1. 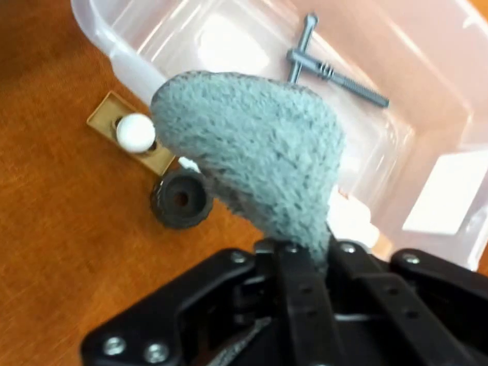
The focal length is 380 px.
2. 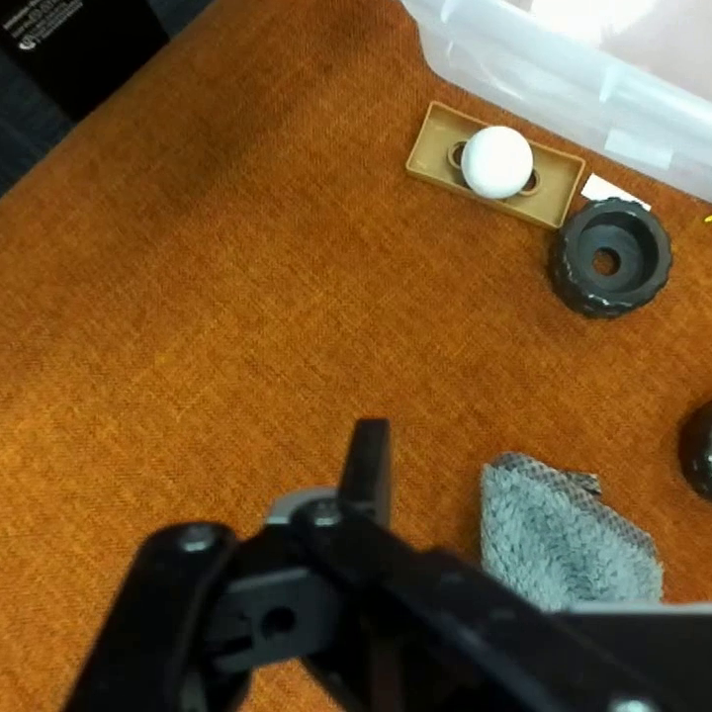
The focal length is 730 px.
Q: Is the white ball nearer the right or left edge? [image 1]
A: left
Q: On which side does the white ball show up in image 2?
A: right
